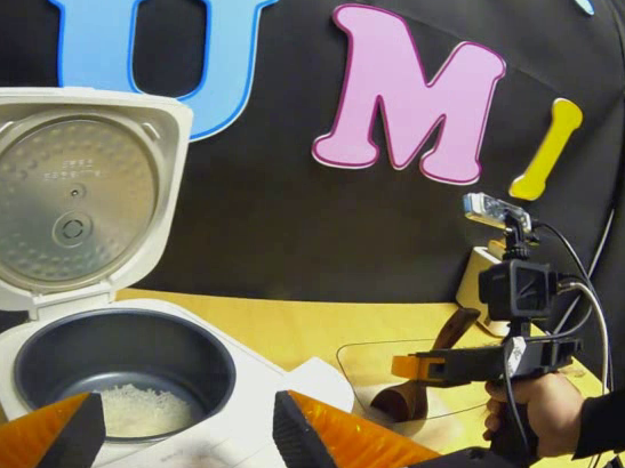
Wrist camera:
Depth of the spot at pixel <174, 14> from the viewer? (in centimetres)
around 40.4 centimetres
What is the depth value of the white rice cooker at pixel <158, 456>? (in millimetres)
around 151 millimetres
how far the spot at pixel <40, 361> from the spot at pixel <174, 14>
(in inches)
around 20.6 inches
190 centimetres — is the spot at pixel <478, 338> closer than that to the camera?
yes
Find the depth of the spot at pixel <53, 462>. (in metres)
around 0.065 metres
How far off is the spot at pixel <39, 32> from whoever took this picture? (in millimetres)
around 338 millimetres
